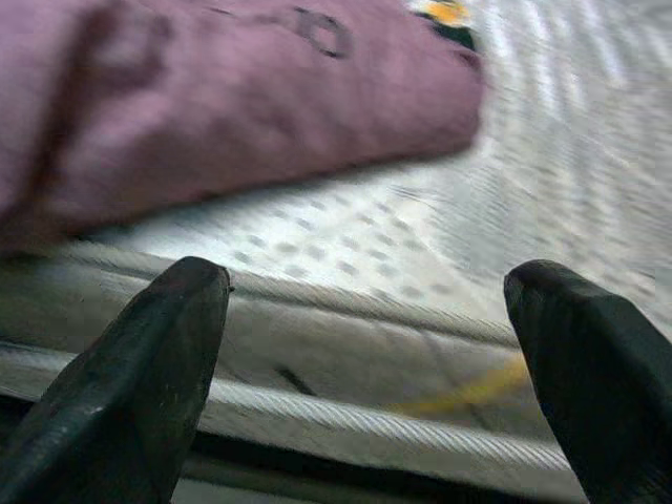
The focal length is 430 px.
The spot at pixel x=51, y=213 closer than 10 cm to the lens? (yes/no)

no

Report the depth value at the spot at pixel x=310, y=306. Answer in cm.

Roughly 21.4 cm from the viewpoint.

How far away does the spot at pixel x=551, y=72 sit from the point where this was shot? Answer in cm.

It's about 38.3 cm away.

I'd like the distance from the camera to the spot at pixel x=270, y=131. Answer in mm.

About 211 mm.

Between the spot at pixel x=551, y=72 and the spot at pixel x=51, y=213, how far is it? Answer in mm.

About 402 mm, straight-line.

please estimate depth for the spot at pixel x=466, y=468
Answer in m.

About 0.260 m.

